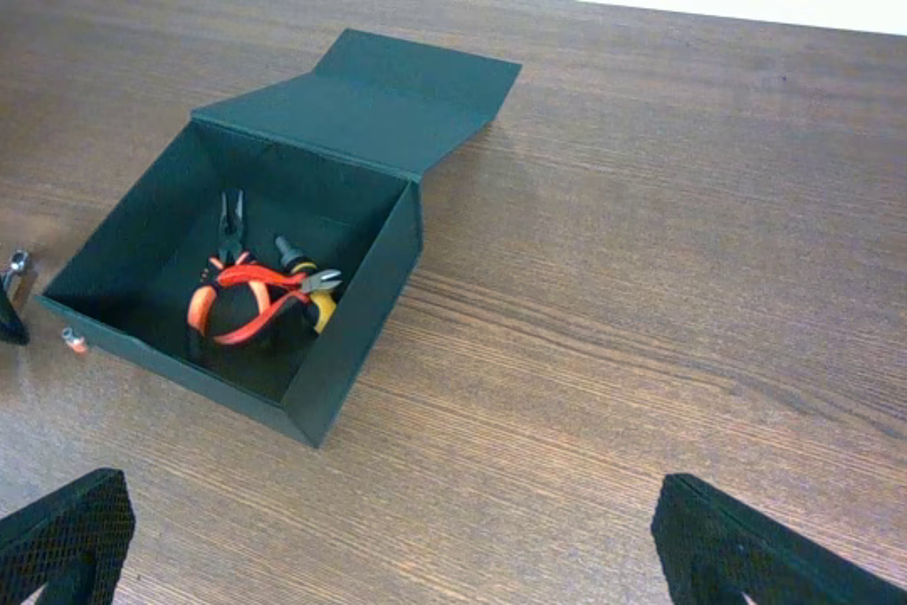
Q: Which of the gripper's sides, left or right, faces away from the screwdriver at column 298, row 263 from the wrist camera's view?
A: right
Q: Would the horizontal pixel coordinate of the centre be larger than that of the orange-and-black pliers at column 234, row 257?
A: yes
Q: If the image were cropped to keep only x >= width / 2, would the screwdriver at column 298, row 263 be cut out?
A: yes
